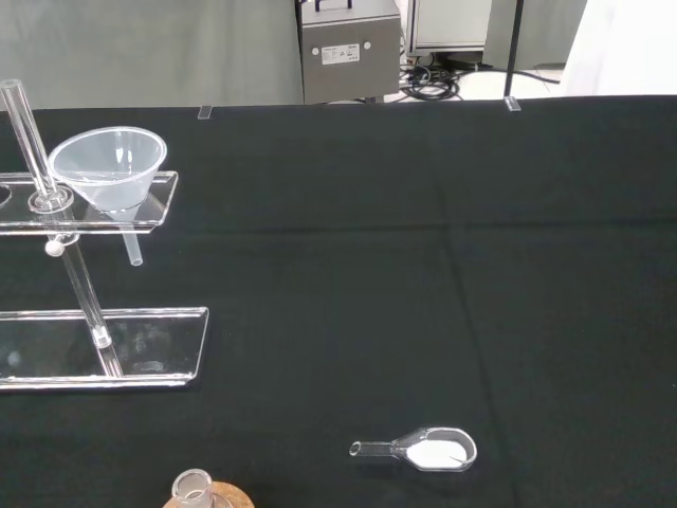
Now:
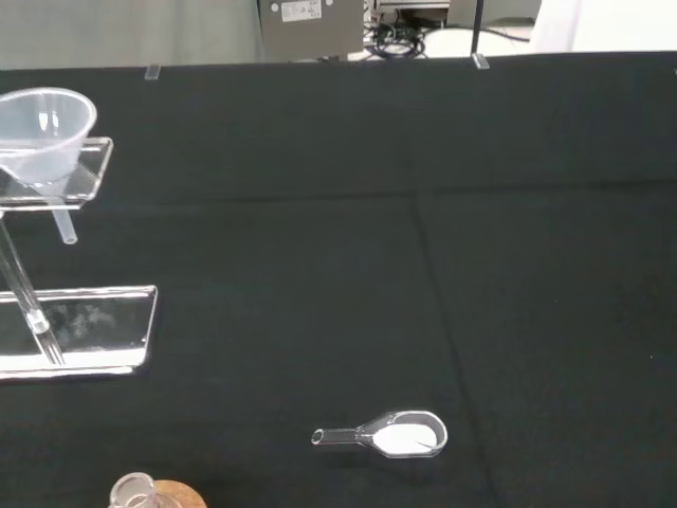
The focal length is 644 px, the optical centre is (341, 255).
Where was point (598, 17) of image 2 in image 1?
[628, 62]
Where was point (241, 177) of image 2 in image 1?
[285, 209]
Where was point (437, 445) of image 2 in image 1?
[467, 460]
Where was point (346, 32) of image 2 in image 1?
[383, 74]
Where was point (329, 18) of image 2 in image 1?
[367, 61]
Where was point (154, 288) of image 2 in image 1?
[206, 309]
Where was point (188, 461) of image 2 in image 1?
[236, 467]
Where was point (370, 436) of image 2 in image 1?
[404, 450]
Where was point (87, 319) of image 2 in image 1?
[146, 336]
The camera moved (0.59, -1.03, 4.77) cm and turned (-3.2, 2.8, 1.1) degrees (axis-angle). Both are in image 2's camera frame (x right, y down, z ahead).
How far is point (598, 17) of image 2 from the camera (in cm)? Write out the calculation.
Same point in image 1: (628, 62)
Lens distortion: small
Corrected for the turn = (628, 62) rotated by (3.2, -2.8, -1.1) degrees = (592, 21)
Shift in x = 592 − 598 = -6 px, too small to triangulate
Depth ≈ 134.8 cm
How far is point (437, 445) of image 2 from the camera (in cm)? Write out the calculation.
Same point in image 1: (467, 460)
Lens distortion: small
Corrected for the turn = (467, 460) rotated by (3.2, -2.8, -1.1) degrees = (436, 417)
Shift in y = 417 − 445 = -28 px
Pixels from centre = 417 − 255 = 162 px
Depth = (focal length × move down − pixels from centre × move ahead) / shift = (644 × (-1.03) − 162 × 4.77) / (-28) = (-663.32 − 772.74) / (-28) = -1436.06 / (-28) = 51.3 cm
